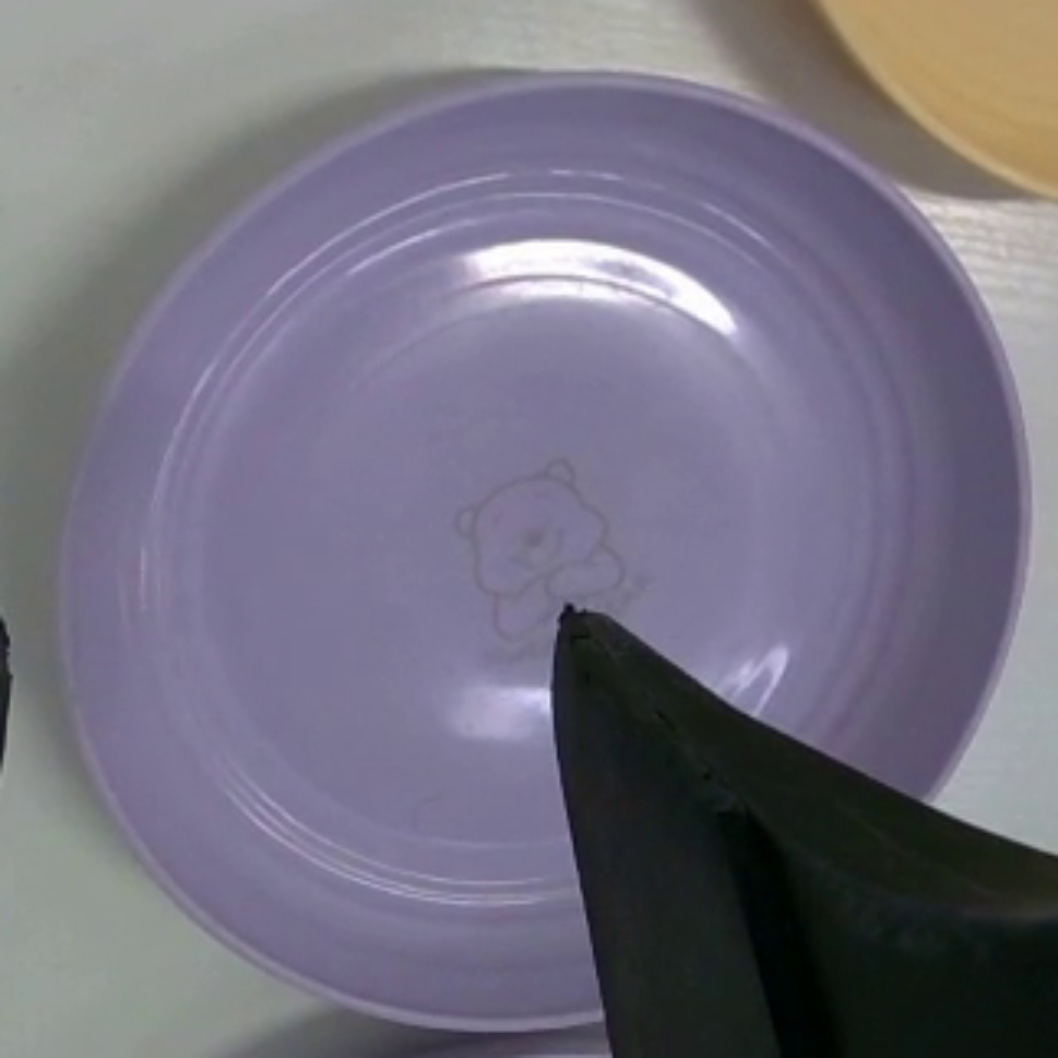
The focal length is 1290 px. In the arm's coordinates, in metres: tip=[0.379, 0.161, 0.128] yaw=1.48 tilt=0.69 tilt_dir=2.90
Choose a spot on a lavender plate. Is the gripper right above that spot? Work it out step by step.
Lavender plate: pixel (574, 339)
Where the gripper would land: (241, 470)
Offset right in the image ≈ 0.068 m
Offset up in the image ≈ 0.024 m
Image right, in the arm's axes = (cos(yaw), sin(yaw)) = (cos(1.48), sin(1.48)) = (0.091, 0.996)
Image up, in the arm's axes = (-sin(yaw), cos(yaw)) = (-0.996, 0.091)
Move = offset right × image right + offset up × image up = 0.068 × (0.091, 0.996) + 0.024 × (-0.996, 0.091) = (-0.018, 0.070) m
Target = tip + move = (0.379, 0.161) + (-0.018, 0.070) = (0.361, 0.231) m
Distance to move = √((-0.018)² + 0.070²) = 0.072 m
Lined up (within 0.02 m)? 0.072 ≥ 0.02, so no
